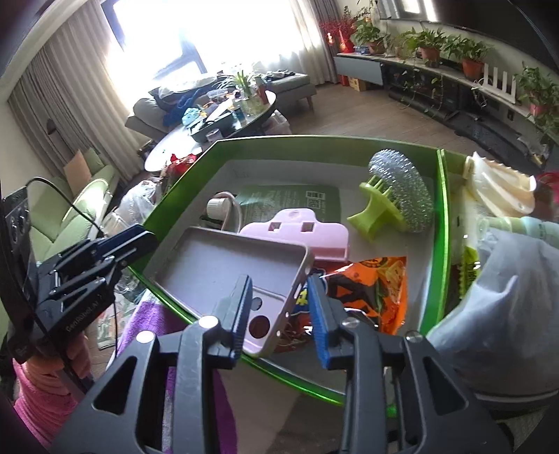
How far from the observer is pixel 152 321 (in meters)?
0.200

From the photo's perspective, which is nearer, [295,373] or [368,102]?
[295,373]

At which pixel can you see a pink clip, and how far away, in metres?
[297,227], 0.167 metres

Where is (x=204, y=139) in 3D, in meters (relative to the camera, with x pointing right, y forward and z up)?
(-0.286, 0.714, 0.330)

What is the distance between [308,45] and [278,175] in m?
2.324

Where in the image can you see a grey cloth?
(507, 279)

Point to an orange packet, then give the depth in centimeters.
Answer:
(370, 283), 12.1 centimeters

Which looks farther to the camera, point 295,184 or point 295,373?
point 295,184

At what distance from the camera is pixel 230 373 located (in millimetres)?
148

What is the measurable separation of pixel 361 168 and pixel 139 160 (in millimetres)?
2471

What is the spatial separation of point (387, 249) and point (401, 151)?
0.281 ft

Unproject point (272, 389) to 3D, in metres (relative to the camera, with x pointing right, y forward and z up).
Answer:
(-0.007, 0.132, -0.125)

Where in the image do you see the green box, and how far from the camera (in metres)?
(314,140), 0.198 metres

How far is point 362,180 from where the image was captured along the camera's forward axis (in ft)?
0.657

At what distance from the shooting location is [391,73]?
3.690ft

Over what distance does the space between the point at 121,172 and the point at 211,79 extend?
61.44 inches

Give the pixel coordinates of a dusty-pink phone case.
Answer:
(227, 265)

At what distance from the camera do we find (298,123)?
4.698 feet

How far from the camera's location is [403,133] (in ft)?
3.388

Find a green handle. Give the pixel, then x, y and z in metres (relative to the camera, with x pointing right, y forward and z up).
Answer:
[377, 213], at (0.074, 0.154, 0.012)

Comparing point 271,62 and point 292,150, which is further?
point 271,62

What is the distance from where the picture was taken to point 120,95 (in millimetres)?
1389

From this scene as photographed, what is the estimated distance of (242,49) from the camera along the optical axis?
1.595 m
